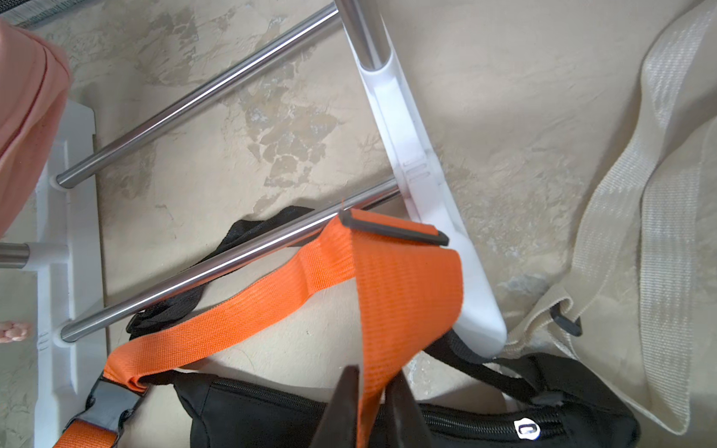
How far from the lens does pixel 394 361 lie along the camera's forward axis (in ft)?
0.260

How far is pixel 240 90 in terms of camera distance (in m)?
0.320

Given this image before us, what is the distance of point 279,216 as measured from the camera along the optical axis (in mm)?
269

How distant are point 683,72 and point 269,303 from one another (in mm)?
347

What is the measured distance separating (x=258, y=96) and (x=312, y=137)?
8.3cm

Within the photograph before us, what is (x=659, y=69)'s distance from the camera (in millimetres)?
192

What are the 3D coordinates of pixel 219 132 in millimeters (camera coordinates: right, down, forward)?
(-149, -92, 320)

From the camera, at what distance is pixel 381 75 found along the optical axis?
205 millimetres

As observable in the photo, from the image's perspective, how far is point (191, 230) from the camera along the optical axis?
31.3 centimetres

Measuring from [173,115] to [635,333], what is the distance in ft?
1.439

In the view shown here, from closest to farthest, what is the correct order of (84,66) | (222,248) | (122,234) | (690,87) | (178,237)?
(690,87) < (222,248) < (178,237) < (122,234) < (84,66)

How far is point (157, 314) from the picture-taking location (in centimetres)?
28.7

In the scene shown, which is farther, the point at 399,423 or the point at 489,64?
the point at 489,64

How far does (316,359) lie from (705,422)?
0.826ft

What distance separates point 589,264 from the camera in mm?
188

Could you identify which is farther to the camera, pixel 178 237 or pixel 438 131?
pixel 178 237

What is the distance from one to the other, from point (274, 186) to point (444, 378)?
215mm

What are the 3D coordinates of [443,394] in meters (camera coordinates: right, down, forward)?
(0.063, 0.116, 0.210)

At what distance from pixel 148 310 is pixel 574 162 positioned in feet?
1.256

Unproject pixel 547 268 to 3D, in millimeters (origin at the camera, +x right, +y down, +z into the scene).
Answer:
(134, 29, 199)

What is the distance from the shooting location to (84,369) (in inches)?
11.84

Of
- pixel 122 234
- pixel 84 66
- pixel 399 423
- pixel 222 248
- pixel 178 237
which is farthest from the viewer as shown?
pixel 84 66
